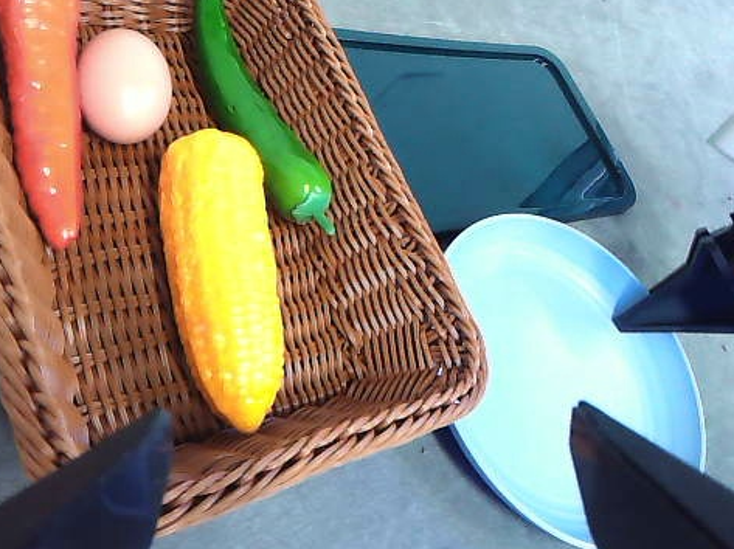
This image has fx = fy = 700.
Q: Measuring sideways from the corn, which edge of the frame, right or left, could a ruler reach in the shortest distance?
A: Left
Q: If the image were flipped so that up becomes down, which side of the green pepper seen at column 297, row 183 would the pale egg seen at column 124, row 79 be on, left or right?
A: Left
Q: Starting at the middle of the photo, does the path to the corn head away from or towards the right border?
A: Away from
